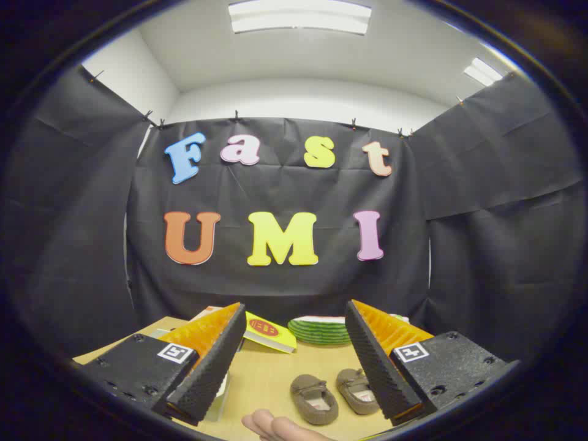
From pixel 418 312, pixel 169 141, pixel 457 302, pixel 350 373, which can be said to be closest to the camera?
pixel 350 373

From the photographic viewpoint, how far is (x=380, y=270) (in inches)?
39.40

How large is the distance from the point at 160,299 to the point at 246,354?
0.649m

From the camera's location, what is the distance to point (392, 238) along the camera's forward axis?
104.5 cm

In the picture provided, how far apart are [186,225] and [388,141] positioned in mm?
1437

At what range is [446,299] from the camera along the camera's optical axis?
766 mm

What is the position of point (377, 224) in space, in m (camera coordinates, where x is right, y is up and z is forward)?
(0.466, -0.022, 1.054)

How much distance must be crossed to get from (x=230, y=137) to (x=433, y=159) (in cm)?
131.1

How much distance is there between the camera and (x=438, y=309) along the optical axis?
79.6cm

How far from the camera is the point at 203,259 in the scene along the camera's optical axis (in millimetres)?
935

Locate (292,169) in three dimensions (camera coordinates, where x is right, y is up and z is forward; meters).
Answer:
(-0.009, 0.339, 1.125)

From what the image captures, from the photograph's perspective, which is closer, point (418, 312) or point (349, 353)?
point (349, 353)

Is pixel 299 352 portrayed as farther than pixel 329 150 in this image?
No

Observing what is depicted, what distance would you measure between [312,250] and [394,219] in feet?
1.733

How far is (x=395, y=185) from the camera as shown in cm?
111.2

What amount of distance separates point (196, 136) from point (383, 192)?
127.3 cm

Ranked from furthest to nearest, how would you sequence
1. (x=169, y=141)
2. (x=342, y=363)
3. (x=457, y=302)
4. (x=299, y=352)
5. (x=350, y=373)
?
(x=169, y=141) → (x=457, y=302) → (x=299, y=352) → (x=342, y=363) → (x=350, y=373)

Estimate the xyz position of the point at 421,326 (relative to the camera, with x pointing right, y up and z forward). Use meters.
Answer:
(0.770, -0.722, 0.868)

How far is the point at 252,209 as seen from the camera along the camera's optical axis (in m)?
1.042

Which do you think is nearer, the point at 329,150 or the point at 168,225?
the point at 168,225

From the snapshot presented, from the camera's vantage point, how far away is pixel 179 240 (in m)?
0.948

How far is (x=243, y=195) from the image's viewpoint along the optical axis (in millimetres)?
1059

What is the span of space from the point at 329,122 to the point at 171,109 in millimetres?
1478
